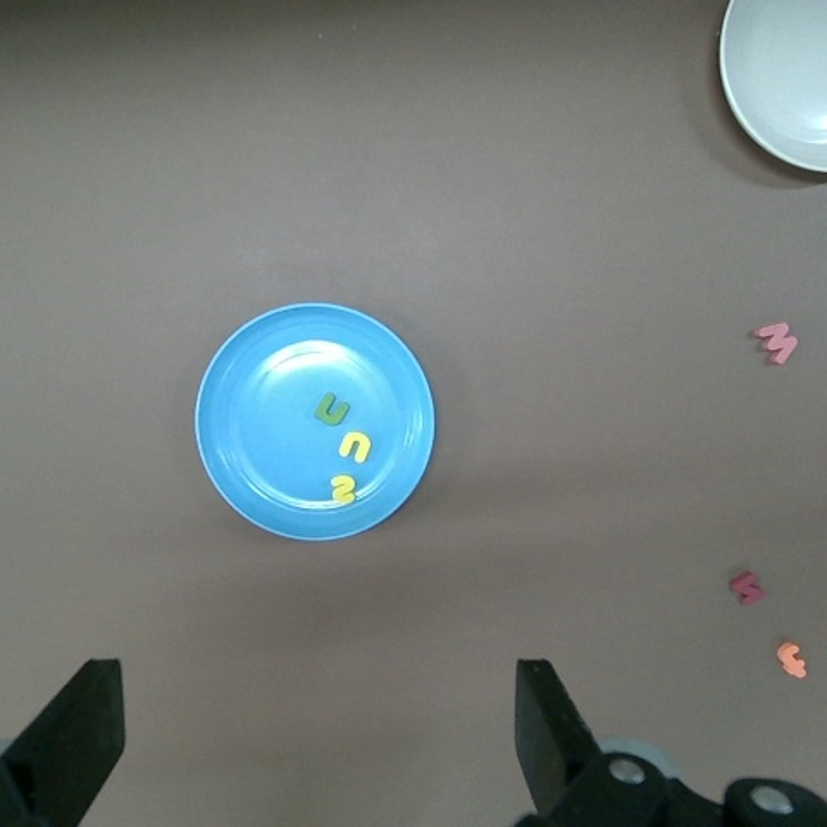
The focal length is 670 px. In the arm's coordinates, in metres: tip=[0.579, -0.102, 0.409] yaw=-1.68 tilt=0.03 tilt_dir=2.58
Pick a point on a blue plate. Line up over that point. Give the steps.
Blue plate: pixel (314, 422)
Spot straight below the gripper: (359, 438)
Offset right in the picture ≈ -0.039 m
Offset up in the picture ≈ 0.013 m
Picture right, in the arm's axes = (cos(yaw), sin(yaw)) = (cos(-1.68), sin(-1.68)) = (-0.109, -0.994)
Picture up, in the arm's axes = (-sin(yaw), cos(yaw)) = (0.994, -0.109)
Move = offset right × picture right + offset up × picture up = -0.039 × (-0.109, -0.994) + 0.013 × (0.994, -0.109) = (0.017, 0.037) m
New position = tip + move = (0.579, -0.102) + (0.017, 0.037) = (0.596, -0.065) m
Distance to move = √(0.017² + 0.037²) = 0.041 m
Lined up before moving (within 0.02 m)? 0.041 ≥ 0.02, so no
